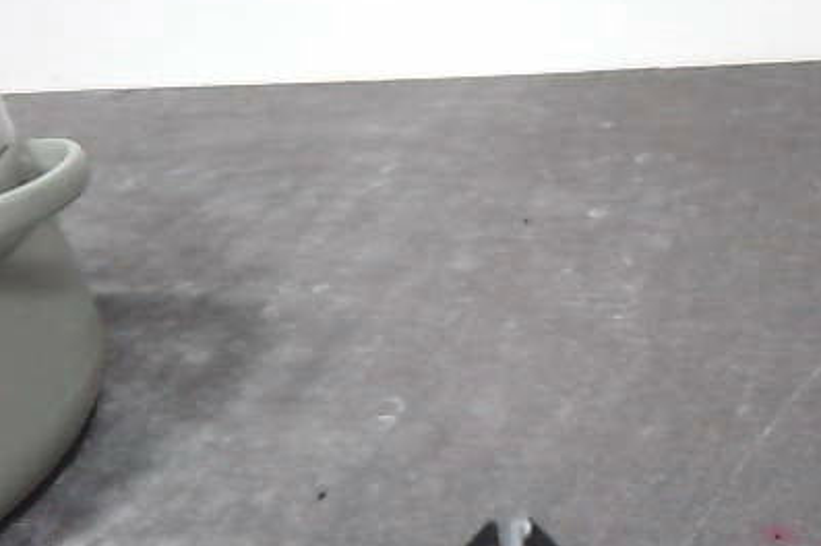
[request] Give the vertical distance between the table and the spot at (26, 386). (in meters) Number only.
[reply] 0.054
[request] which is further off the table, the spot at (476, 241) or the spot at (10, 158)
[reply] spot at (10, 158)
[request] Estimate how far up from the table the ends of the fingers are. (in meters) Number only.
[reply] 0.122
